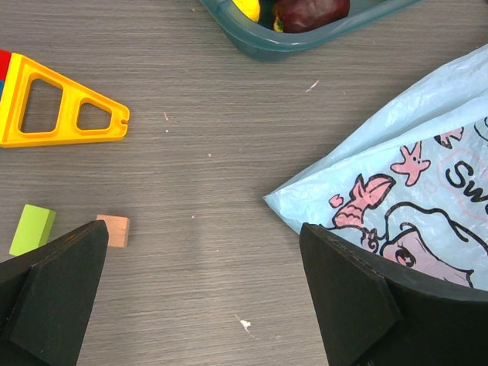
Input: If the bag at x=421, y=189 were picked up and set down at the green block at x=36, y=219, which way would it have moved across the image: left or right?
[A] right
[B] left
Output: [B]
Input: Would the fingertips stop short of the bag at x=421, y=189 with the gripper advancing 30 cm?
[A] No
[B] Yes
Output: [A]
